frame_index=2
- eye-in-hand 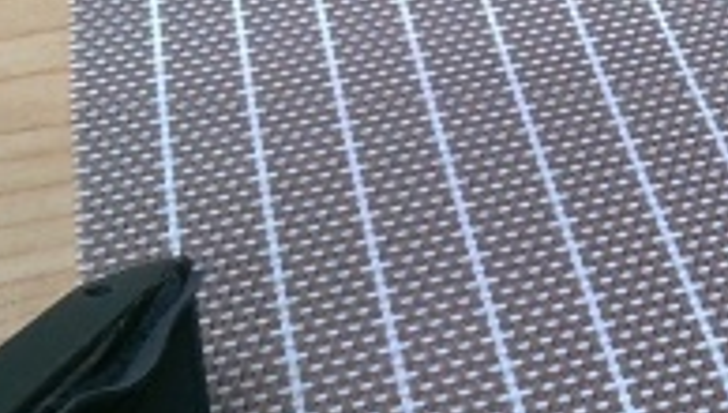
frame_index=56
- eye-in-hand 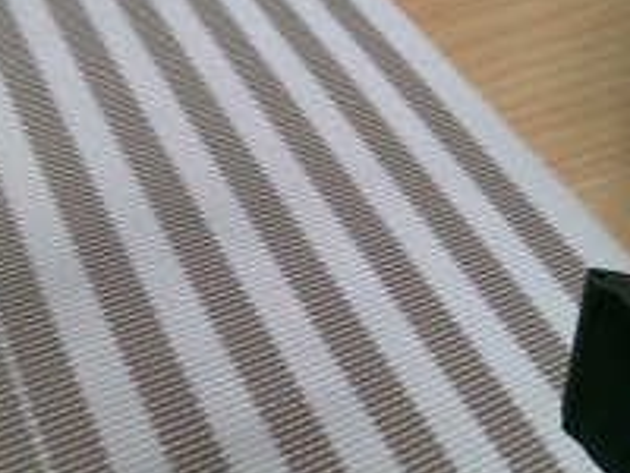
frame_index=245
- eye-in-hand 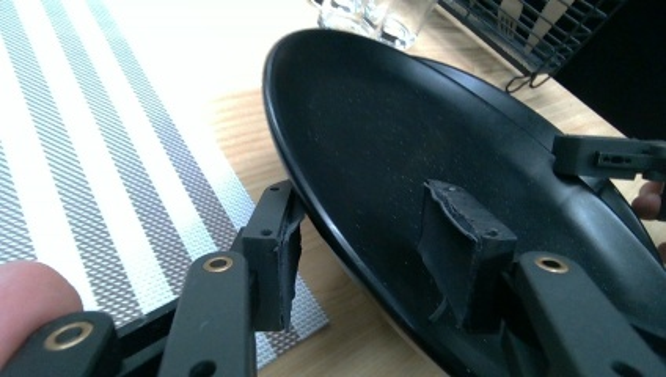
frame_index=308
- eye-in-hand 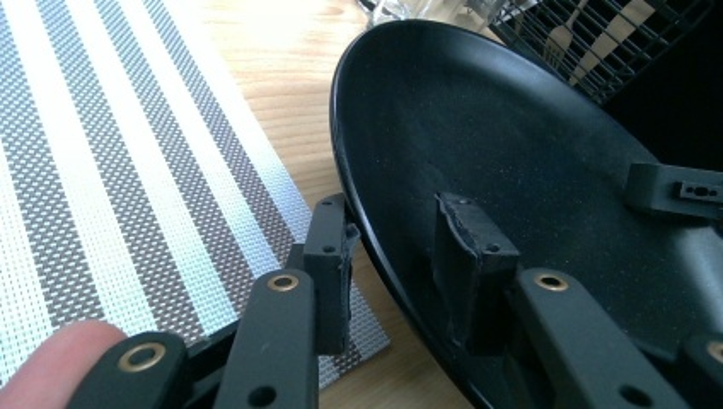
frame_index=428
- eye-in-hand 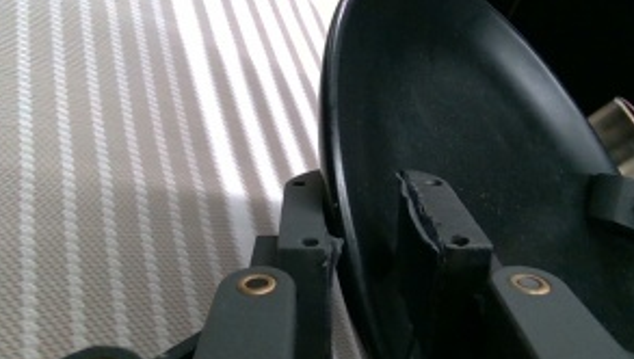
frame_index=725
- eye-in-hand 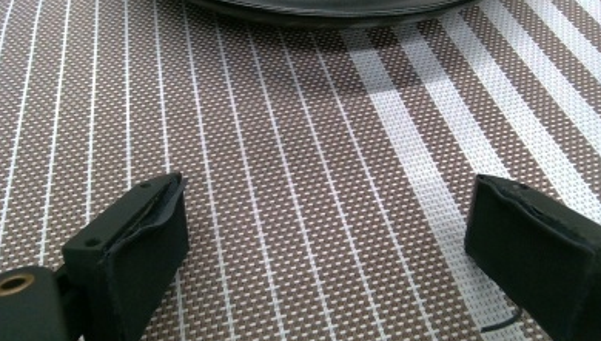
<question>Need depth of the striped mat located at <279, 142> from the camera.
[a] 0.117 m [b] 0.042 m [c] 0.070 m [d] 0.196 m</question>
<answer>[a]</answer>
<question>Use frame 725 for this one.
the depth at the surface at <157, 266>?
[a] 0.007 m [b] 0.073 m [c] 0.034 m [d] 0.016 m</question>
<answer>[b]</answer>
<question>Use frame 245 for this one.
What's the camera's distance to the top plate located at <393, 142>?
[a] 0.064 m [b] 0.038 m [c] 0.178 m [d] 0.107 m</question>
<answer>[c]</answer>
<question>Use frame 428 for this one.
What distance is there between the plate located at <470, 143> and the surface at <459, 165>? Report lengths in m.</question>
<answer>0.015 m</answer>
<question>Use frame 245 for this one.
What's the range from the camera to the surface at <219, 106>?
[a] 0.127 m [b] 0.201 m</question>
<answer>[b]</answer>
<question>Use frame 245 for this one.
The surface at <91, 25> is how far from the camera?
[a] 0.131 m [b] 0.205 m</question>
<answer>[b]</answer>
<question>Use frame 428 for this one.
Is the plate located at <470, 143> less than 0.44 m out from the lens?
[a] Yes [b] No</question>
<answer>[a]</answer>
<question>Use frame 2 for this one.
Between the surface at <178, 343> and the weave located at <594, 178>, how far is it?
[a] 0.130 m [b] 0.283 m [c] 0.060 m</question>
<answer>[c]</answer>
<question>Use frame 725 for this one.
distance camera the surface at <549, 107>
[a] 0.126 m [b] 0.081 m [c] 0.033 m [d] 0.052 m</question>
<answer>[a]</answer>
